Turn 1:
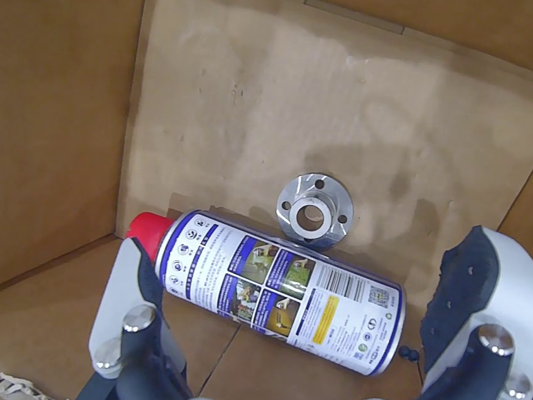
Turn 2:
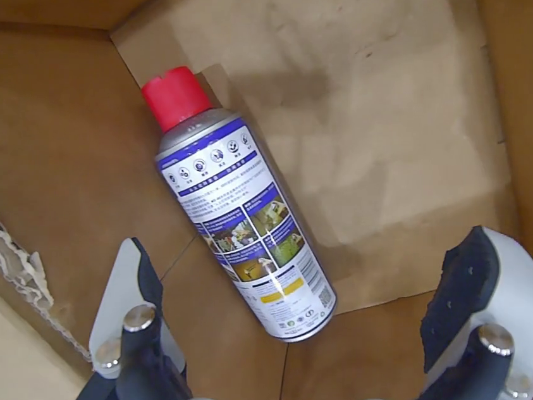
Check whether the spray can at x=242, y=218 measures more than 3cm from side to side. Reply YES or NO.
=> YES
